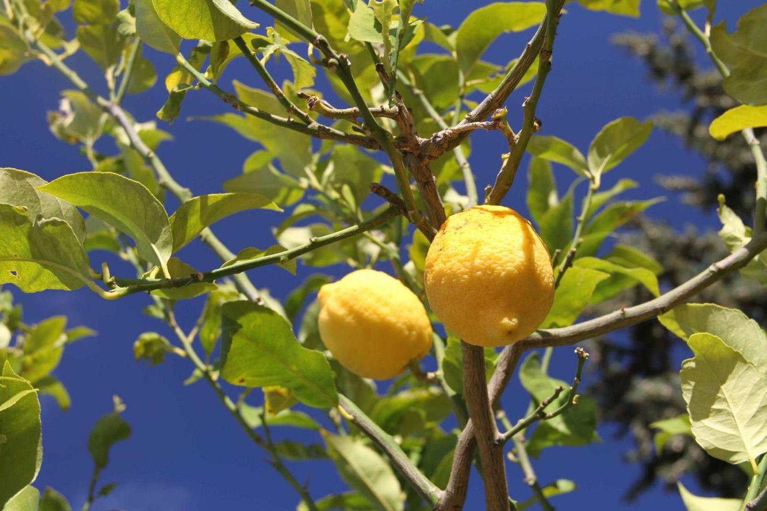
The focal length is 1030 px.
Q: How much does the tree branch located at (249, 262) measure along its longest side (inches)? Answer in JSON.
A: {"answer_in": 6.2}
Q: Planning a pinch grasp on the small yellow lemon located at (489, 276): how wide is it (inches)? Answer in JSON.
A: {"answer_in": 2.8}
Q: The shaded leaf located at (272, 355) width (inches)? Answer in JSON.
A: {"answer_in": 1.7}
